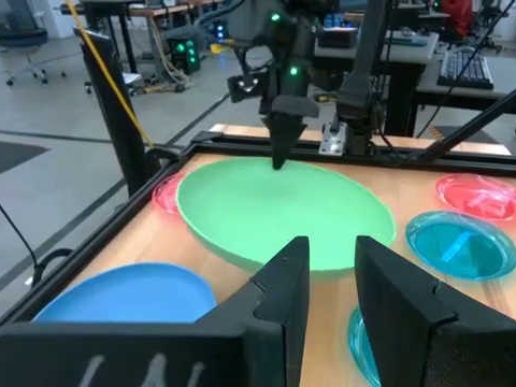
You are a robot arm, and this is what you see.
Where does the larger green plate near x=251, y=205 sit laterally compared with the fingertips? -> 76mm left.
Still short of the larger green plate near x=251, y=205 after the jaws advance 230mm straight ahead? -> Yes.
